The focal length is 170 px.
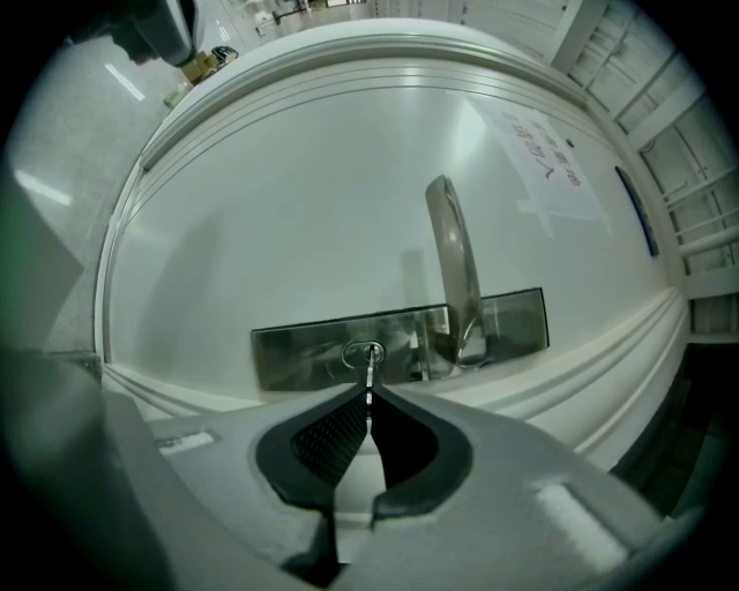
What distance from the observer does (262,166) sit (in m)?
0.20

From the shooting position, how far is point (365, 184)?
18.1 cm

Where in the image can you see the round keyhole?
(359,353)

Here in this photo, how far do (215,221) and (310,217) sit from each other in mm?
168

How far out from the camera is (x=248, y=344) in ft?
0.54

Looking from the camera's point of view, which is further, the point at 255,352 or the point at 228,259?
the point at 228,259

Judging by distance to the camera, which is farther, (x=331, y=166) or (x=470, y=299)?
(x=331, y=166)

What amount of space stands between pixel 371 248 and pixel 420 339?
0.10 metres

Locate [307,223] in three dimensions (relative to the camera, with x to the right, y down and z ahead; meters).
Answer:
(-0.070, -0.081, 0.180)

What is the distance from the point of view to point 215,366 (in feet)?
0.54

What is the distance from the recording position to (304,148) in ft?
0.66

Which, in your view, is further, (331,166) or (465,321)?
(331,166)

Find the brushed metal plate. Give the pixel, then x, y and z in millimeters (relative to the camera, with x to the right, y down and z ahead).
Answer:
(301,353), at (-66, 56, 156)

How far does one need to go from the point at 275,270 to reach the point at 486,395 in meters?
0.25

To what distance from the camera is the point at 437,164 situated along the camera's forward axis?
178 millimetres

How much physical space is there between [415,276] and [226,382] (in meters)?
0.25

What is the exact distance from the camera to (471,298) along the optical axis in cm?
9.8

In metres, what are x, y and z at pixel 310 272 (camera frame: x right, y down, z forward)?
(-0.062, -0.023, 0.171)

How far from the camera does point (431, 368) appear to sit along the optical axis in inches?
5.64
